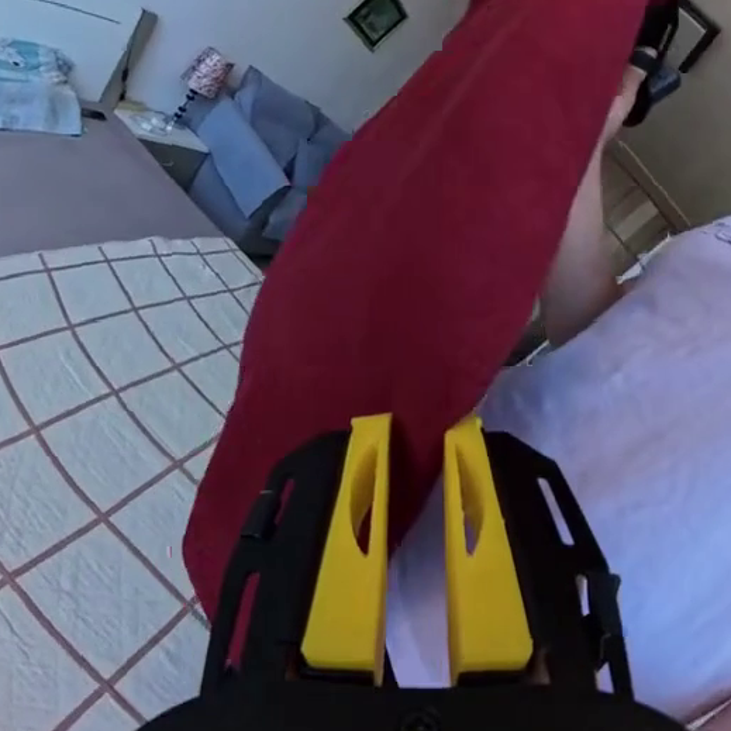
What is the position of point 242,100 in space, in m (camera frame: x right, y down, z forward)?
(-1.036, -2.199, 2.836)

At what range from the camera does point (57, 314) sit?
0.91 meters

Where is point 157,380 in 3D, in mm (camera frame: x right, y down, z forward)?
(-566, 28, 999)

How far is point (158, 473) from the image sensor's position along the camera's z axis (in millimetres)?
810

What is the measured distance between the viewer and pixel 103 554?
0.60m

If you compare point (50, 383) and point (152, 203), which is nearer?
point (50, 383)

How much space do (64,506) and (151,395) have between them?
387 millimetres

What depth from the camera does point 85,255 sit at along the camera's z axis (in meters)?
1.12

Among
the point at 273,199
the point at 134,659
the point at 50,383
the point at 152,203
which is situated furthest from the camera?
the point at 273,199

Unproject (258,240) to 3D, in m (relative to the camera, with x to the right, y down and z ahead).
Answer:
(-0.837, -0.982, 2.984)

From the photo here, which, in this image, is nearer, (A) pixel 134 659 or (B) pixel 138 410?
(A) pixel 134 659

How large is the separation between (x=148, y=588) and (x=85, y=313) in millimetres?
777

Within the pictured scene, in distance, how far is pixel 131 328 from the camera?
106.7cm

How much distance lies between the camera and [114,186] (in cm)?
151.3

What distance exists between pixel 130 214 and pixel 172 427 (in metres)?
1.06

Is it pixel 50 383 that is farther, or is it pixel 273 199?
pixel 273 199

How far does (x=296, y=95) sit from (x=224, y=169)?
1.55 metres

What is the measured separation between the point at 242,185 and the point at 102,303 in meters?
2.02

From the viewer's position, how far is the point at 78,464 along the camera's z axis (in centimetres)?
69.3

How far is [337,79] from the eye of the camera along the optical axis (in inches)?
148.30

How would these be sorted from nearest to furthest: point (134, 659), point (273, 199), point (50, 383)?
point (134, 659) → point (50, 383) → point (273, 199)

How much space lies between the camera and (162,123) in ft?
8.29

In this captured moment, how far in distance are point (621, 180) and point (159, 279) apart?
5.43 m
